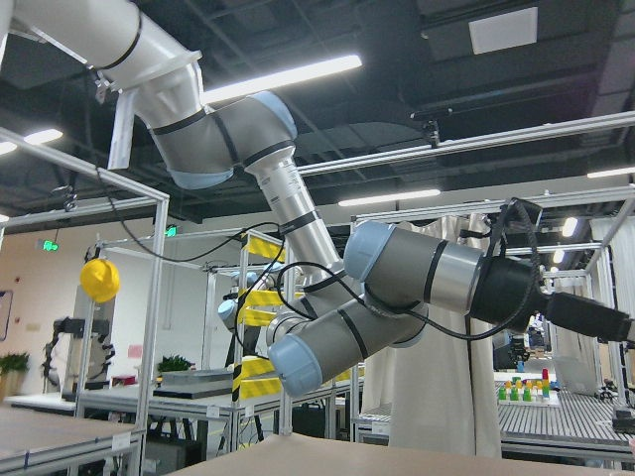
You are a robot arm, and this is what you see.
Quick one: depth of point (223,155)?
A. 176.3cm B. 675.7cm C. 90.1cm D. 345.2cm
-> C
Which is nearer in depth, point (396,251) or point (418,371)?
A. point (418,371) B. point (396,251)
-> B
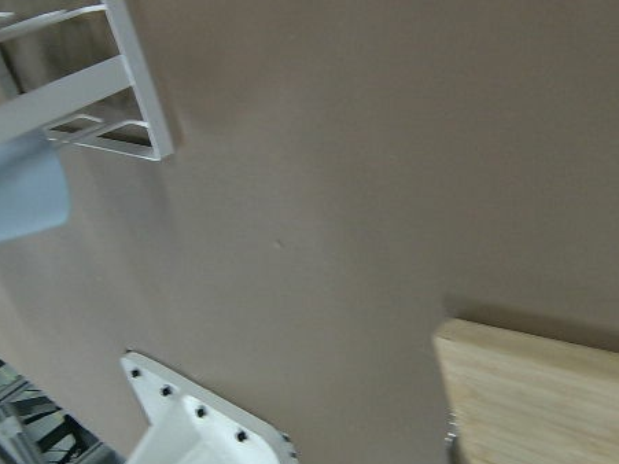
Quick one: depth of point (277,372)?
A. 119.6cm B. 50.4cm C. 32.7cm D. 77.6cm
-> B
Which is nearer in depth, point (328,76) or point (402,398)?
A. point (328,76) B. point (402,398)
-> A
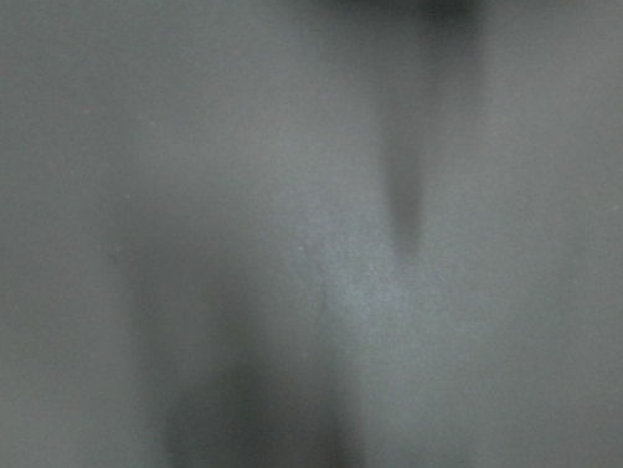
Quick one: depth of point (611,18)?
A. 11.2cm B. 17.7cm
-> B
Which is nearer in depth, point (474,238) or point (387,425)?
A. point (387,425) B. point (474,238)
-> B
